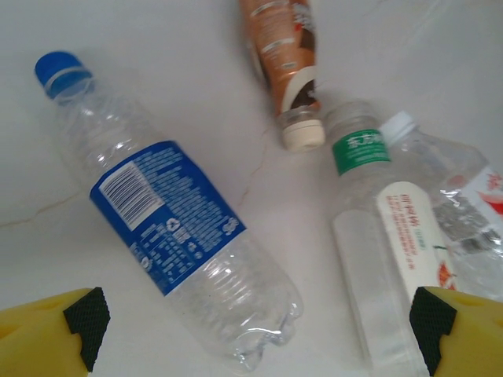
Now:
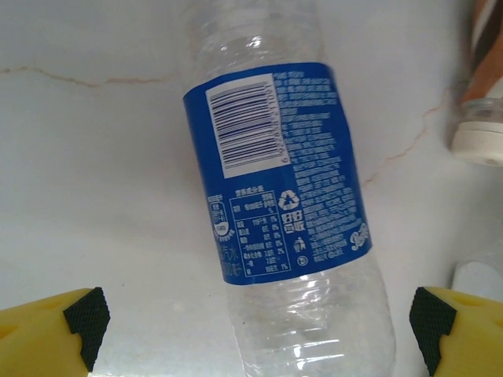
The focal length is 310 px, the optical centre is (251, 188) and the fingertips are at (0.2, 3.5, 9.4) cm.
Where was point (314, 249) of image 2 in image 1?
[202, 244]
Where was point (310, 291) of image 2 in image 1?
[214, 272]
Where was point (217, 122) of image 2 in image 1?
[113, 201]
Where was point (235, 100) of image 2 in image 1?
[117, 184]
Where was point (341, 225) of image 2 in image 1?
[214, 224]
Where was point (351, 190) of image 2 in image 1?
[214, 202]
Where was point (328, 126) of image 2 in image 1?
[184, 173]
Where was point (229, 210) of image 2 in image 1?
[143, 248]
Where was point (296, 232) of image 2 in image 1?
[186, 240]
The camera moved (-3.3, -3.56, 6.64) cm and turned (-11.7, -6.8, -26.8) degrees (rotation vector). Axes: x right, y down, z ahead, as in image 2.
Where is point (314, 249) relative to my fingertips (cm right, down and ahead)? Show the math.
In image 1: (202, 244)
Lens distortion: small
With the camera's turn undone = (202, 244) rotated by (11.7, 6.8, 26.8) degrees = (233, 163)
Parallax in y = 163 − 249 = -86 px
Pixels from centre = 163 − 188 = -25 px
Depth = (focal length × move down − pixels from centre × move ahead) / parallax = (310 × (-3.56) − (-25) × 6.64) / (-86) = (-1103.6 − (-166)) / (-86) = -937.6 / (-86) = 10.9 cm
Right of the camera = (x − centre x) × depth / focal length = (314 − 251) × 10.9 / 310 = 2.2 cm
Down from the camera = (y − centre y) × depth / focal length = (249 − 188) × 10.9 / 310 = 2.1 cm
From the fingertips = (right, down, depth) − fingertips = (2.2, 2.1, 10.9) − (0.2, 3.5, 9.4) = (2.0, -1.4, 1.5) cm
Between the fingers? no
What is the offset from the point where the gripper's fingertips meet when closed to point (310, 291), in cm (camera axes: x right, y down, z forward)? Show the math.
In image 1: (214, 272)
Lens distortion: small
With the camera's turn undone = (214, 272) rotated by (11.7, 6.8, 26.8) degrees = (232, 192)
Parallax in y = 192 − 291 = -99 px
Pixels from centre = 192 − 188 = 4 px
Depth = (focal length × move down − pixels from centre × move ahead) / parallax = (310 × (-3.56) − 4 × 6.64) / (-99) = (-1103.6 − 26.56) / (-99) = -1130.16 / (-99) = 11.4 cm
Right of the camera = (x − centre x) × depth / focal length = (310 − 251) × 11.4 / 310 = 2.2 cm
Down from the camera = (y − centre y) × depth / focal length = (291 − 188) × 11.4 / 310 = 3.8 cm
From the fingertips = (right, down, depth) − fingertips = (2.2, 3.8, 11.4) − (0.2, 3.5, 9.4) = (2.0, 0.3, 2.0) cm
Between the fingers? no
